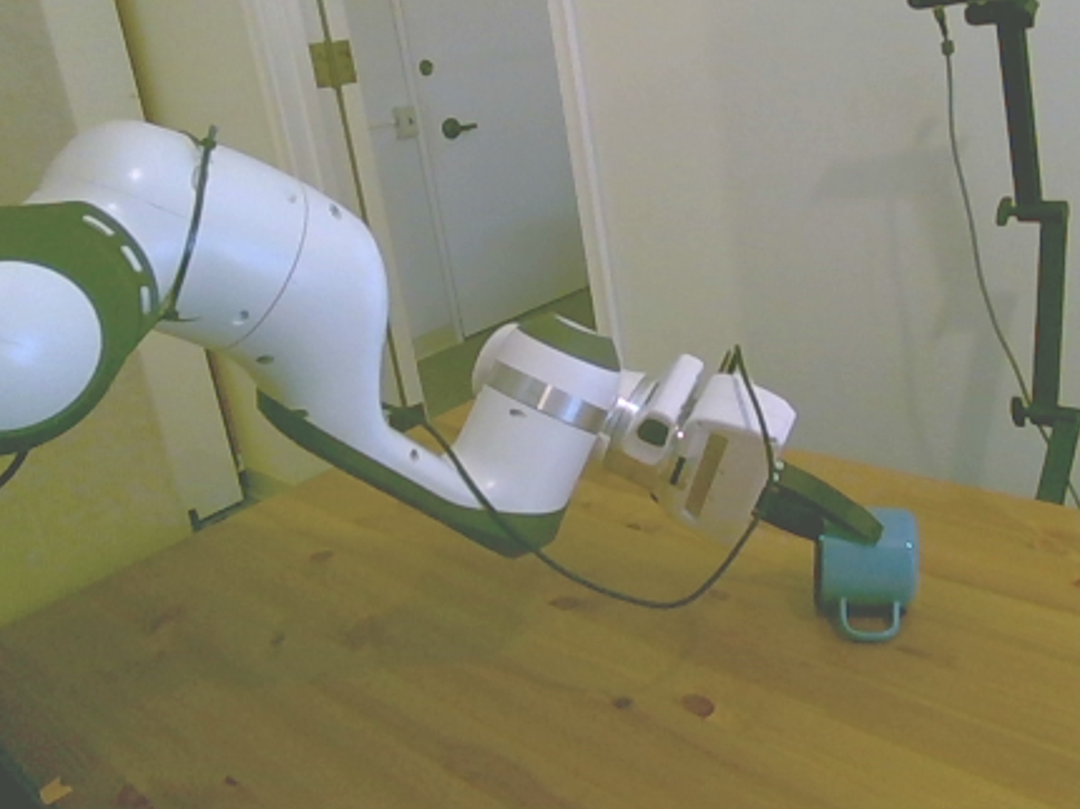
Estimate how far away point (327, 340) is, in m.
0.571
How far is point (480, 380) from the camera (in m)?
0.814
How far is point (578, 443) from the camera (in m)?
0.718
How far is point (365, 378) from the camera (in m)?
0.602
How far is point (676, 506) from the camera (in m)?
0.857
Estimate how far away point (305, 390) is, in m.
0.583
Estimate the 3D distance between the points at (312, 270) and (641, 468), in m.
0.339
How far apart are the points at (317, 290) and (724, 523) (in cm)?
43.1
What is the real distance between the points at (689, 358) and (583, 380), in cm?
10.3
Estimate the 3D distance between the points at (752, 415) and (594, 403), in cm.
11.8
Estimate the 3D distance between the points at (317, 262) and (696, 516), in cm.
43.3
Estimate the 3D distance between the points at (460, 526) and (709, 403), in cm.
20.1
